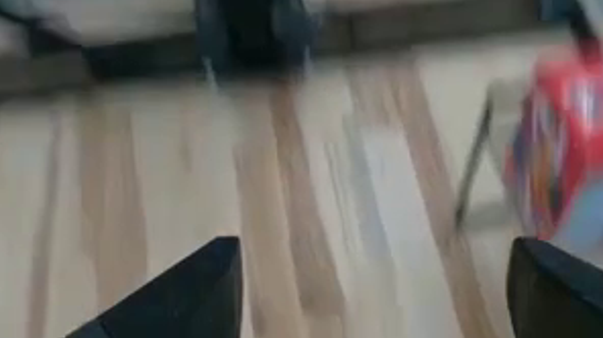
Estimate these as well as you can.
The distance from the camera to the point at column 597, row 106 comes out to 0.355 m.
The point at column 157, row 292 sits 0.084 m from the camera.
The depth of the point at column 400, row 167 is 0.661 m.
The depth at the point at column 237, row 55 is 0.719 m.
